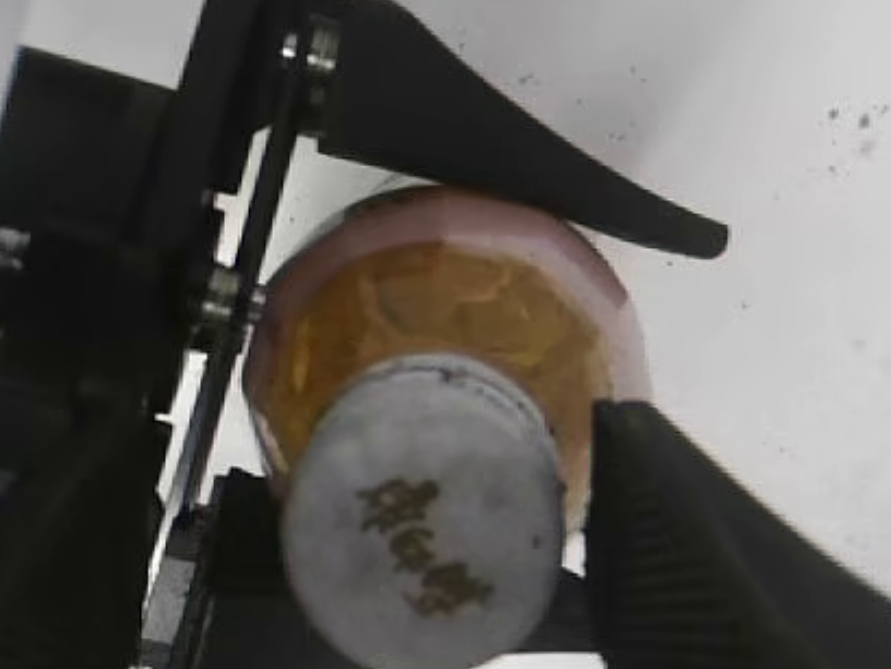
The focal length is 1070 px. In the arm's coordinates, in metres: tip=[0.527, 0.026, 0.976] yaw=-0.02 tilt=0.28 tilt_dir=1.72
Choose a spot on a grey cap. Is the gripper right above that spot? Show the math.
Grey cap: at (425, 502)
Going straight down, the gripper lands at: (373, 489)
Gap right in the image ≈ 0.006 m
Gap up in the image ≈ 0.002 m
Image right, in the arm's axes = (cos(yaw), sin(yaw)) = (cos(-0.02), sin(-0.02)) = (1.000, -0.020)
Image up, in the arm's axes = (-sin(yaw), cos(yaw)) = (0.020, 1.000)
Move = gap right × image right + gap up × image up = 0.006 × (1.000, -0.020) + 0.002 × (0.020, 1.000) = (0.006, 0.002) m
Goal = tip + move = (0.527, 0.026) + (0.006, 0.002) = (0.533, 0.028) m
Length of the move = √(0.006² + 0.002²) = 0.006 m
Lined up (within 0.02 m)? 0.006 < 0.02, so yes
